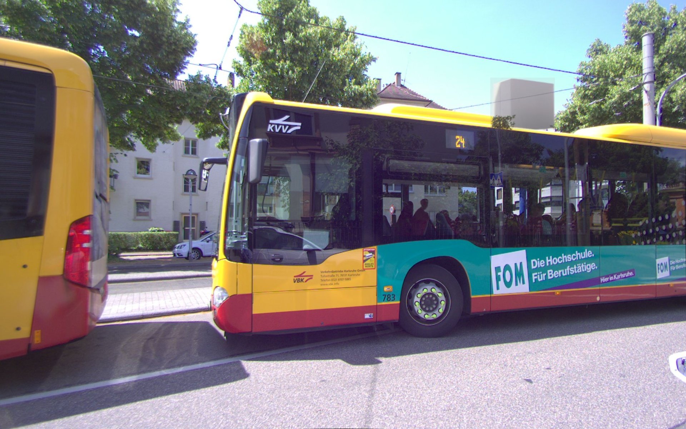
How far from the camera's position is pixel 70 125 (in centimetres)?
323

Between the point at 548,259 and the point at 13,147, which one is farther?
the point at 548,259

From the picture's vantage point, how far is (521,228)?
5.57 meters

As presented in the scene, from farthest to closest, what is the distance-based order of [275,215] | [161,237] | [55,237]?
[161,237], [275,215], [55,237]

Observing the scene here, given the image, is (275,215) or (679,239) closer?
(275,215)

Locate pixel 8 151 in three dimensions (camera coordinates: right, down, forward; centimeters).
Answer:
(-299, -56, 312)

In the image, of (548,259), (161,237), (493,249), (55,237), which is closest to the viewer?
(55,237)

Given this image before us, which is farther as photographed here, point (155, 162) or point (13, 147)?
point (155, 162)

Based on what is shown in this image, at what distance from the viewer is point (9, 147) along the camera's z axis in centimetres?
314

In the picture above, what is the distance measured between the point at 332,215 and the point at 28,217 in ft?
9.74

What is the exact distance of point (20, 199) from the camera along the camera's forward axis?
3.05 metres

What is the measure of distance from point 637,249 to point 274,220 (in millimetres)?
5851

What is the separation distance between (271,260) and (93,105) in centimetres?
252

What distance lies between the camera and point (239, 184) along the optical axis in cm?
379

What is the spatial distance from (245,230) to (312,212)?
3.01 feet

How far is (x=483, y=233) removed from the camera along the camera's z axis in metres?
4.84

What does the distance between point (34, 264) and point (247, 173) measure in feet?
6.50

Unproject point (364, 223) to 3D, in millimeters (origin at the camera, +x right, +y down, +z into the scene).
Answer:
(237, 81, 4301)

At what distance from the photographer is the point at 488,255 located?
15.8 ft

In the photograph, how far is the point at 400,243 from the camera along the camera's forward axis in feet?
14.4

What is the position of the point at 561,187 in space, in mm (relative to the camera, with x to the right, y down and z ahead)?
(4635, -616, 7562)

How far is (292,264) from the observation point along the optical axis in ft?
12.8

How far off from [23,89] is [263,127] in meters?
2.12
